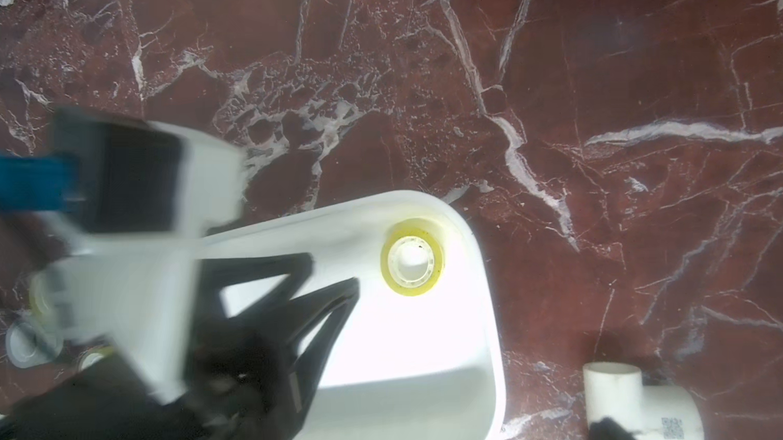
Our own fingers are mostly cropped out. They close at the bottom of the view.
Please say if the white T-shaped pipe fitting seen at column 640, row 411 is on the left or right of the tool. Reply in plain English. The lateral correction needed for the white T-shaped pipe fitting seen at column 640, row 411 is to the right.
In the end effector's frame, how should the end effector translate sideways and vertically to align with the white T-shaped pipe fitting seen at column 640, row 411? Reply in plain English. The in-plane displacement from the gripper axis to the white T-shaped pipe fitting seen at column 640, row 411 amounts to 135 mm right and 97 mm down.
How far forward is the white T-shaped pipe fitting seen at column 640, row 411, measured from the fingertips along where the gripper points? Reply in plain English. For the fingertips to be even with the white T-shaped pipe fitting seen at column 640, row 411, the arm must advance 86 mm.
